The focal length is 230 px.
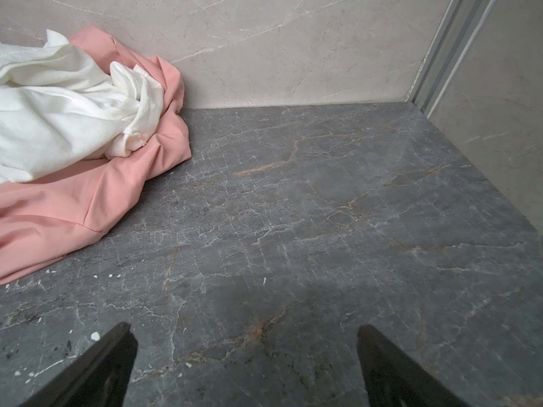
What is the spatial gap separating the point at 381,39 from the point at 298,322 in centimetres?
41.6

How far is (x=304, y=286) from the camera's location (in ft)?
0.637

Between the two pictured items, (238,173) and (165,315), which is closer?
(165,315)

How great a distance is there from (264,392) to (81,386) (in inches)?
4.78

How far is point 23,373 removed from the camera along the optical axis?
0.139 m

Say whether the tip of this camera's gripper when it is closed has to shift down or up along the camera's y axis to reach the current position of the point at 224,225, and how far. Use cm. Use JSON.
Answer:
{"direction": "up", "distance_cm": 2.9}

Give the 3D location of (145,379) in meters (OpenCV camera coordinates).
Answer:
(-0.085, 0.111, 0.145)

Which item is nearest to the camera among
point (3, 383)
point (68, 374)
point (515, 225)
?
point (68, 374)

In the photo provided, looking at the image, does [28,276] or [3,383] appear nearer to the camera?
[3,383]

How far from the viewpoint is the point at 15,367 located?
14.1cm

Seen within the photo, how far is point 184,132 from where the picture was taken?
0.952ft

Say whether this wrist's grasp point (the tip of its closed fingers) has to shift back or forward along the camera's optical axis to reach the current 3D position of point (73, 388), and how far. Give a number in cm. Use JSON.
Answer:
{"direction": "back", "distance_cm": 3.9}

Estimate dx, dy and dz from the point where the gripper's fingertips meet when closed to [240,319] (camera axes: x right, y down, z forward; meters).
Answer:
(-0.013, 0.033, 0.080)

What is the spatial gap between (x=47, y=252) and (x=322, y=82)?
0.441m

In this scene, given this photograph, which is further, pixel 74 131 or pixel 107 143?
pixel 107 143

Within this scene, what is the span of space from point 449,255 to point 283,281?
0.150 m

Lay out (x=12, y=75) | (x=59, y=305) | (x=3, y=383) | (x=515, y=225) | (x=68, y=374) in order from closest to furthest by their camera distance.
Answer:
(x=68, y=374) < (x=3, y=383) < (x=59, y=305) < (x=12, y=75) < (x=515, y=225)

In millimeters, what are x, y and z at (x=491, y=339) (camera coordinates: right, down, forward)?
(153, 89, 179)

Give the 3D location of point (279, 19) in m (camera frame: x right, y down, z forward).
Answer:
(0.010, -0.260, 0.347)

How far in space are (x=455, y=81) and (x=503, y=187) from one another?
0.174 m

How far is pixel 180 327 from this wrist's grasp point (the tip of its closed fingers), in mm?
101

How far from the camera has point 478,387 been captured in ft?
0.526

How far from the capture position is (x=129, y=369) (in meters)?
0.081

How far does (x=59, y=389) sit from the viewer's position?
0.054 meters

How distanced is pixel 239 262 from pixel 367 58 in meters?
0.385

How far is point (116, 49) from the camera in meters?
0.311

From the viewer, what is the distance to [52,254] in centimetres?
17.6
